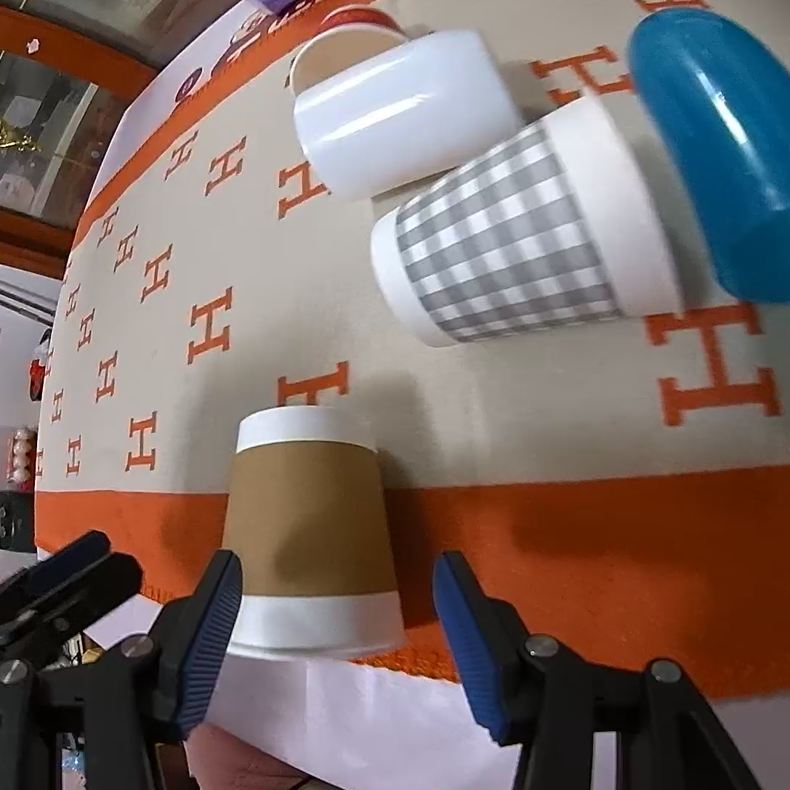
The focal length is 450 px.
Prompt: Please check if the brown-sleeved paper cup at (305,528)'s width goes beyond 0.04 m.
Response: yes

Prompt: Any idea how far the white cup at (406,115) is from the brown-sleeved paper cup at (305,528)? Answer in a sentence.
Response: The 3D distance between the white cup at (406,115) and the brown-sleeved paper cup at (305,528) comes to 0.159 m.

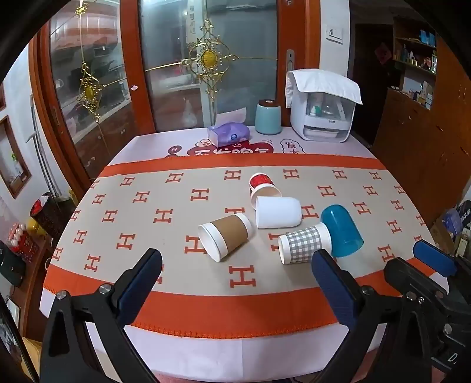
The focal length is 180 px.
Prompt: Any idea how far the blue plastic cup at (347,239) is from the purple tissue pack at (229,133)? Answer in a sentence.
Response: The 3D distance between the blue plastic cup at (347,239) and the purple tissue pack at (229,133) comes to 0.513 m.

